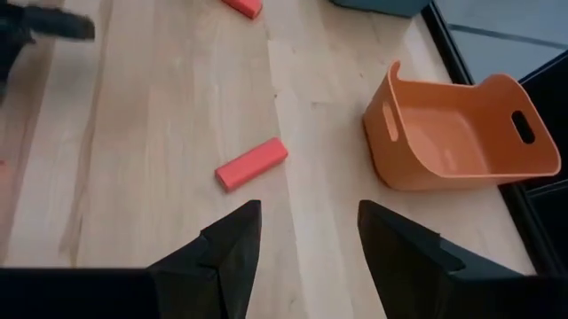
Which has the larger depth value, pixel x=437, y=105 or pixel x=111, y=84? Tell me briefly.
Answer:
Looks like pixel x=437, y=105.
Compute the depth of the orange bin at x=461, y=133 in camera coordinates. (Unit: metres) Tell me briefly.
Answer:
Approximately 0.408 meters.
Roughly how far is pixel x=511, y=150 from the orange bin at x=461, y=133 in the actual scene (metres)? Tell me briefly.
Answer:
~0.063 meters
